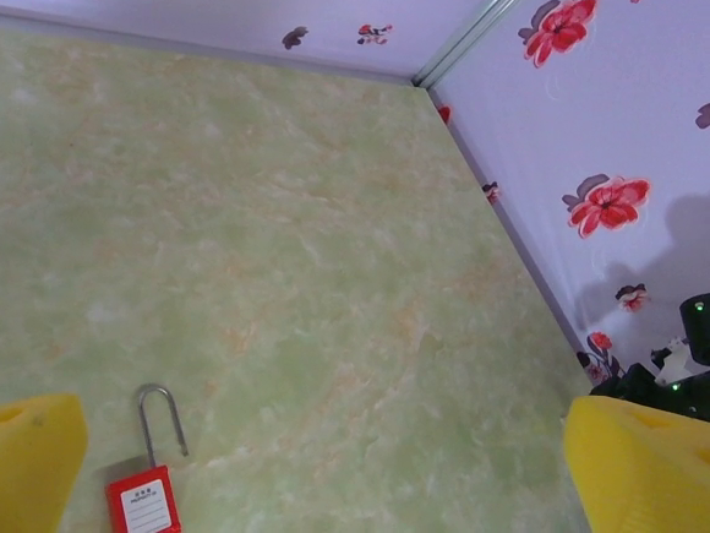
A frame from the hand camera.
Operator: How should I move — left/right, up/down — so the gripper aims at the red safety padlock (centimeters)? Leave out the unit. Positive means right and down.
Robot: (-12.0, 23.8)
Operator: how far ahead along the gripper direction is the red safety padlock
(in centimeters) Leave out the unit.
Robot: 11.8
